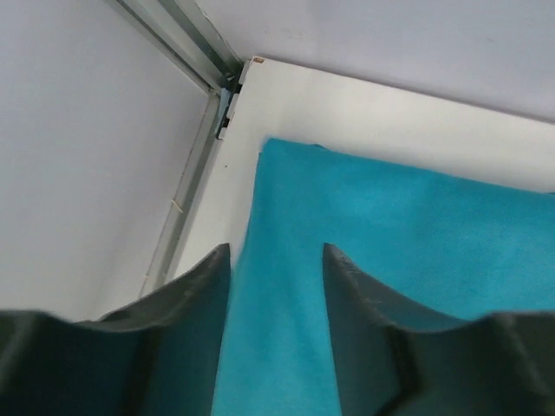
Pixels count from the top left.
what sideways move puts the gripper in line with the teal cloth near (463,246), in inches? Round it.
5 inches right
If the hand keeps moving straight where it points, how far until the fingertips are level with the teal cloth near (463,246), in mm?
37 millimeters
